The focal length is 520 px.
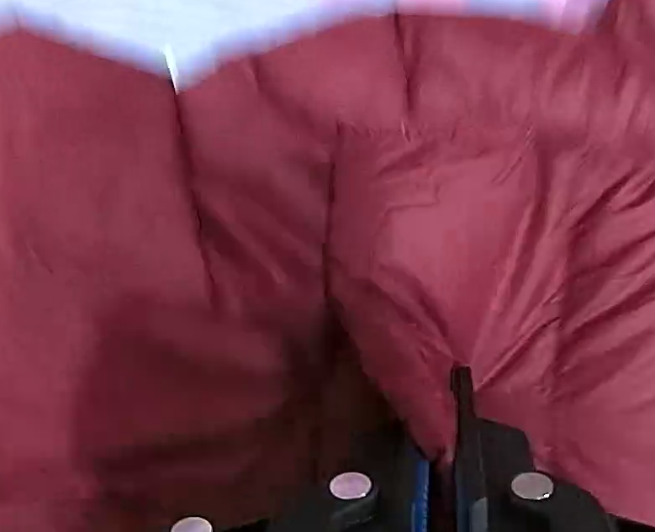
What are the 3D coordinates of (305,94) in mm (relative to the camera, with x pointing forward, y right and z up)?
(140, -7, 47)

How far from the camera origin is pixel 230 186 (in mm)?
134

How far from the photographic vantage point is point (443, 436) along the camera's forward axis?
0.296 feet

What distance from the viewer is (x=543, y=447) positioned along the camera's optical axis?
0.354 ft

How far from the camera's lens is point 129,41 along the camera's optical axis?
156 mm

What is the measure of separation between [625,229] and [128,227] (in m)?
0.130

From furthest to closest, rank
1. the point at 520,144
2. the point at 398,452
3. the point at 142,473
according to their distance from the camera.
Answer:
the point at 520,144, the point at 142,473, the point at 398,452

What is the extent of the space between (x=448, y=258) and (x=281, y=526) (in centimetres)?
7.3

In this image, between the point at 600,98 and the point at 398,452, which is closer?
the point at 398,452

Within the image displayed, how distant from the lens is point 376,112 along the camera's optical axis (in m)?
0.139

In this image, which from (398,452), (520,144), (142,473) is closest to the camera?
(398,452)

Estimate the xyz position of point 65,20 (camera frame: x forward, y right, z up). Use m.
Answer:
(0.150, -0.097, 0.082)

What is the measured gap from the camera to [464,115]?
0.456ft

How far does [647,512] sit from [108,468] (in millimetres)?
130

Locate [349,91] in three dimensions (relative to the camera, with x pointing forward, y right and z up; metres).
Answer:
(0.139, 0.005, 0.049)

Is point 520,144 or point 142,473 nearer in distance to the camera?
point 142,473

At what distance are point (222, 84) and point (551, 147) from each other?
0.319 ft

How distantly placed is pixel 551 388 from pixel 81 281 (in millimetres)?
118

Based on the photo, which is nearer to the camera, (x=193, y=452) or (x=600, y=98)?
(x=193, y=452)

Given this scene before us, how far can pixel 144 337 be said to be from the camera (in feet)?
0.388

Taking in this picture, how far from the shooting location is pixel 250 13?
0.546 feet

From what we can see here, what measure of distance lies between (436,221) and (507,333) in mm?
32

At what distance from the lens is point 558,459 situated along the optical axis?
106 millimetres
